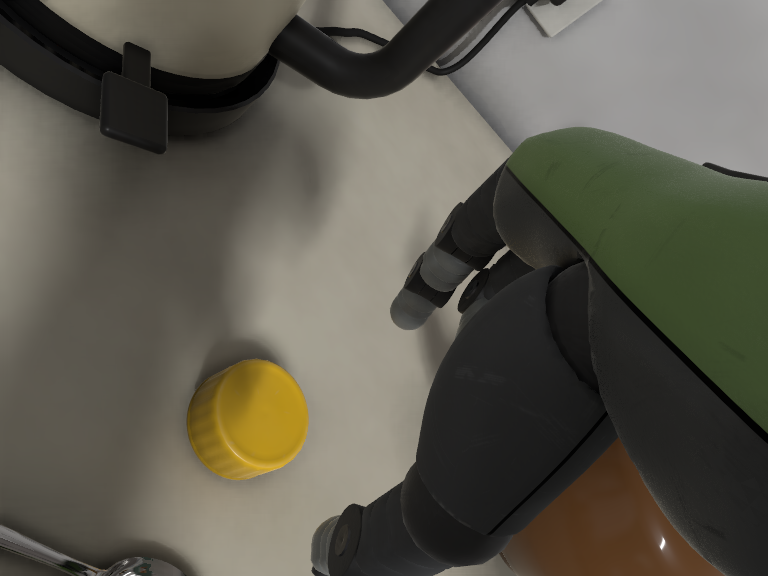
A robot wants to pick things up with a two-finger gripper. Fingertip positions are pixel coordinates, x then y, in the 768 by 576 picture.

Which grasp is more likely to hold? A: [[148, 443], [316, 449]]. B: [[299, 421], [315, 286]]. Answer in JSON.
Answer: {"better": "A", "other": "finger_hits_object"}

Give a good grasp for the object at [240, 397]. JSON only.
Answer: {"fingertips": [[212, 348], [270, 498]]}

